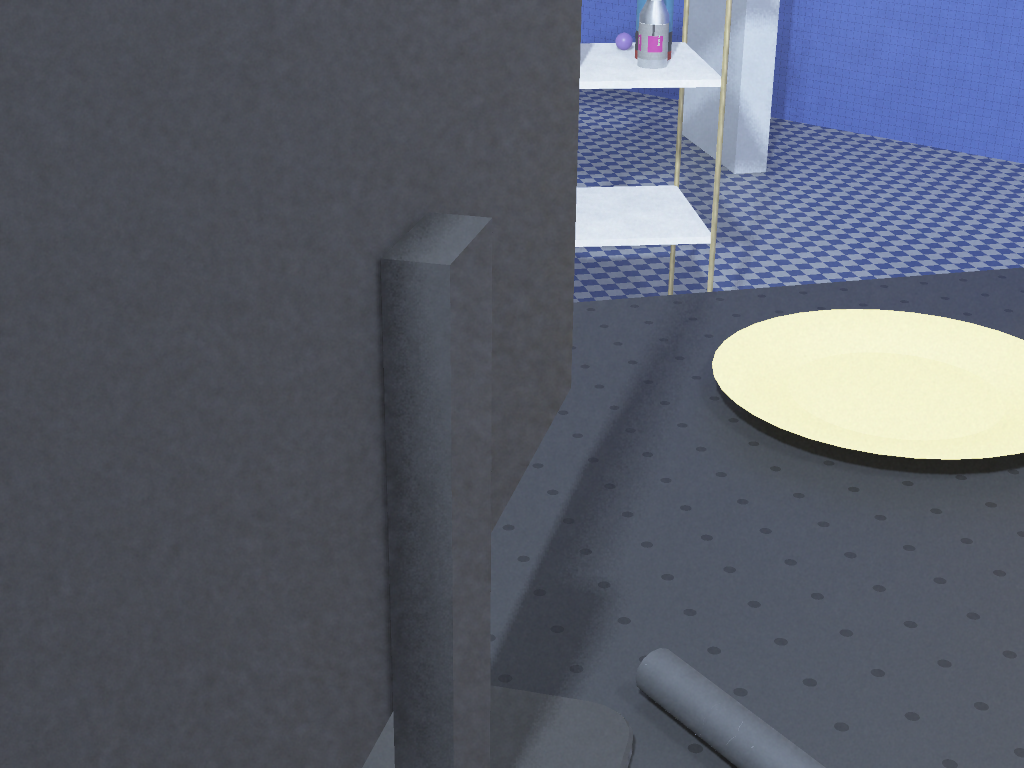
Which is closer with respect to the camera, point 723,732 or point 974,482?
point 723,732

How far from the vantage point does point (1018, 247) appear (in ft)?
11.485

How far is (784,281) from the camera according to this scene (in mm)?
3276

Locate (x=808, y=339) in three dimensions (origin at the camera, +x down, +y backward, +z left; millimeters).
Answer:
(-35, -1167, -230)

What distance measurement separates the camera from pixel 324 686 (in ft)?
1.696

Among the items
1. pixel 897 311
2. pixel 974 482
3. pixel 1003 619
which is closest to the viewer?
pixel 1003 619

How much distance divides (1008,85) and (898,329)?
321.5cm

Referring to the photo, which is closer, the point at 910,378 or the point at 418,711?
the point at 418,711

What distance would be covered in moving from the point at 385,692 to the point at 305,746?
8.7 cm

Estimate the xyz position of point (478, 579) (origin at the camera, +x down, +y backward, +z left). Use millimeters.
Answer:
(79, -606, 14)

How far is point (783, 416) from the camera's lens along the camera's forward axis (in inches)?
40.62

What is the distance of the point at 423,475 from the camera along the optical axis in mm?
550

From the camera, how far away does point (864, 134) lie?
443.4cm

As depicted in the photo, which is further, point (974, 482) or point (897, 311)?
point (897, 311)

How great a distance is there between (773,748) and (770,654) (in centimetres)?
11.5

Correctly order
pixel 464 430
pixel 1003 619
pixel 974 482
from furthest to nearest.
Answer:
1. pixel 974 482
2. pixel 1003 619
3. pixel 464 430

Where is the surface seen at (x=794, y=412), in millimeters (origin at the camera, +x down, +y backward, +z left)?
(20, -1048, -197)

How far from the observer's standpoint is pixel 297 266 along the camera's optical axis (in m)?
0.450

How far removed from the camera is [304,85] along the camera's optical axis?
0.439 m

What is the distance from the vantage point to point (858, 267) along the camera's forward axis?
11.035 ft

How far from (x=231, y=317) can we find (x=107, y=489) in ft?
0.241

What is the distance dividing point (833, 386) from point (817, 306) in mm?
175

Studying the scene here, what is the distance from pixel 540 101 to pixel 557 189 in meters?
0.071
